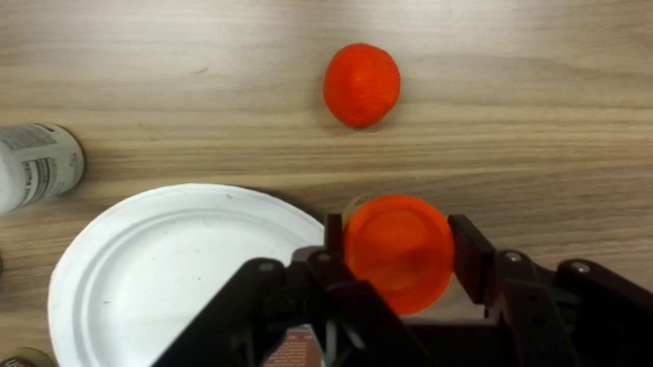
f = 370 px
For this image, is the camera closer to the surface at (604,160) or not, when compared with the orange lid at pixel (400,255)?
no
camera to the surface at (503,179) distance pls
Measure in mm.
The surface at (503,179) sits about 247 mm away.
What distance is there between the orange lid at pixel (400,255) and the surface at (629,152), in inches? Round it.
7 in
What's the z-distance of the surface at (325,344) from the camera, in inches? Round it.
It's about 4 in away.
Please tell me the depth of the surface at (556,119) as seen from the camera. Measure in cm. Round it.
Estimated at 24 cm.
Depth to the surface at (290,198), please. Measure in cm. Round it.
It's 25 cm away.
